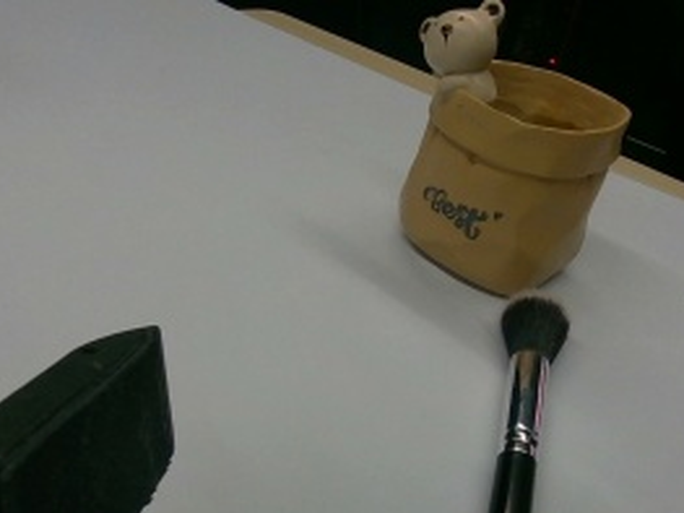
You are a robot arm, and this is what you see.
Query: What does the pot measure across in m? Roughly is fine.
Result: 0.07 meters
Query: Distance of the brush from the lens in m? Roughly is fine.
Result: 0.17 meters
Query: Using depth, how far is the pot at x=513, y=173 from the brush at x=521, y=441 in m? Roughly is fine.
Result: 0.10 meters
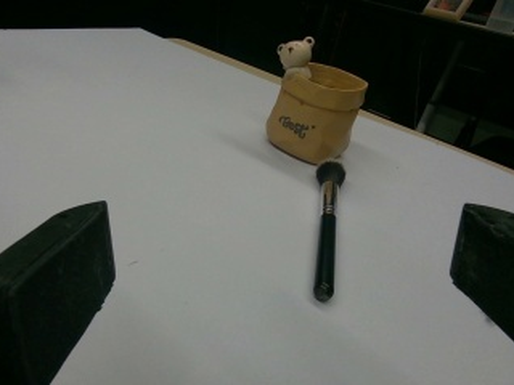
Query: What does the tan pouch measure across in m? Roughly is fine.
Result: 0.07 meters
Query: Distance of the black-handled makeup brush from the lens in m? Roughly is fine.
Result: 0.23 meters
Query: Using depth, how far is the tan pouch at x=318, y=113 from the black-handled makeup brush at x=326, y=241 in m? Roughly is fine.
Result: 0.13 meters
